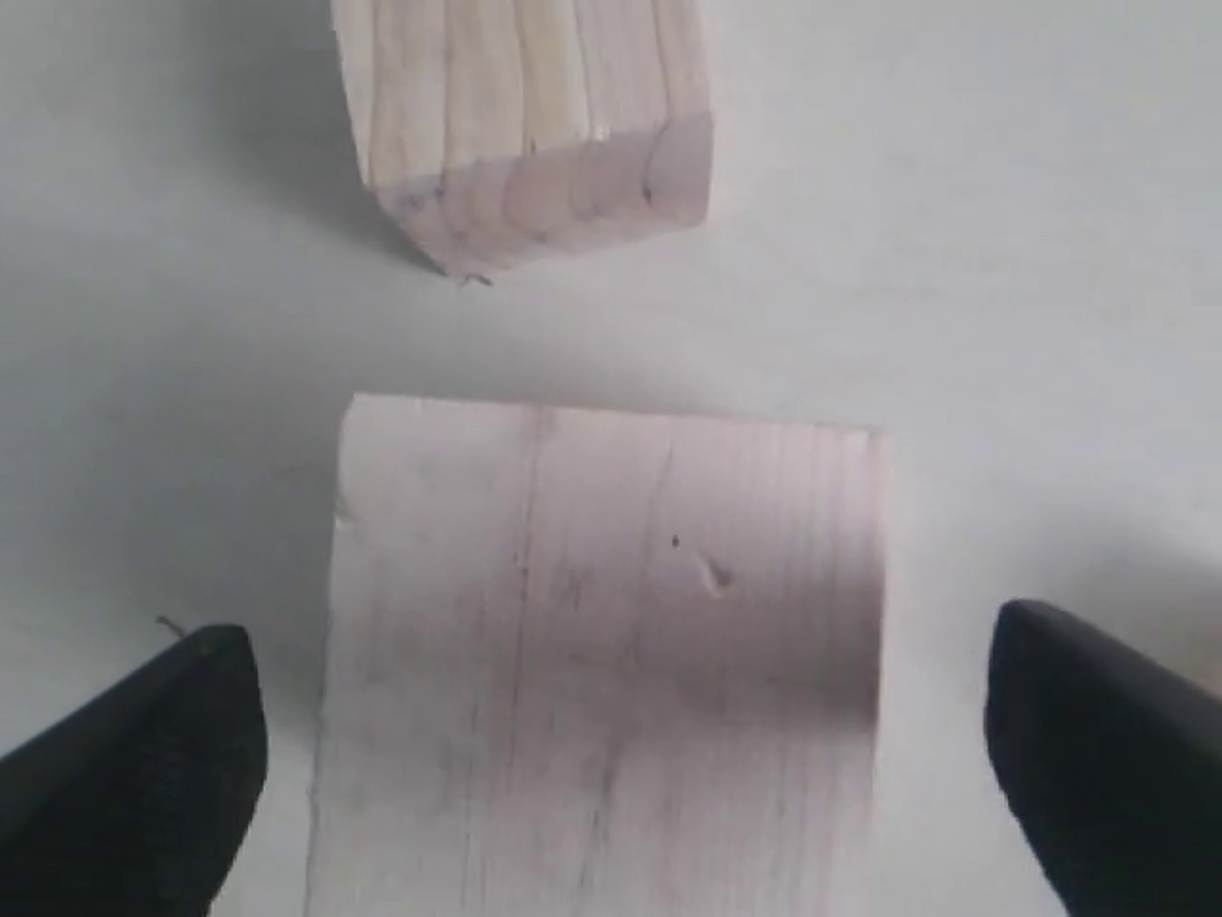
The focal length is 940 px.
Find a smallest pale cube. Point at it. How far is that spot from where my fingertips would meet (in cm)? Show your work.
Where the fingertips would meet: pixel (620, 685), depth ~ 12.0 cm
Smallest pale cube: pixel (527, 128), depth ~ 15.7 cm
Ahead = object depth - fingertip depth = 15.7 - 12.0 = 3.7 cm
Right of the fingertips ~ -1.5 cm
Down from the fingertips ~ -8.2 cm
Total distance = sqrt(ahead**2 + right**2 + down**2) = sqrt(3.7**2 + (-1.5)**2 + (-8.2)**2) = 9.1 cm
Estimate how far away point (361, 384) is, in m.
0.221
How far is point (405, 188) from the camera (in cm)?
16.1
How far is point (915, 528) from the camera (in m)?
0.207
